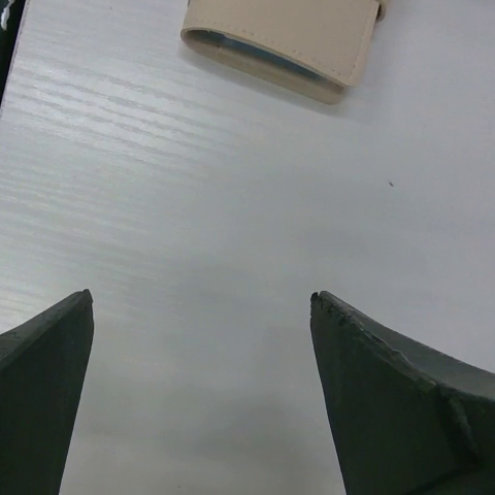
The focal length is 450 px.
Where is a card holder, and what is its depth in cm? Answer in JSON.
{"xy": [296, 41], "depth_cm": 17.6}
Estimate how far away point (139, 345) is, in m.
0.185
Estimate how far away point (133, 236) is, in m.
0.186
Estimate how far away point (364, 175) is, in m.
0.202
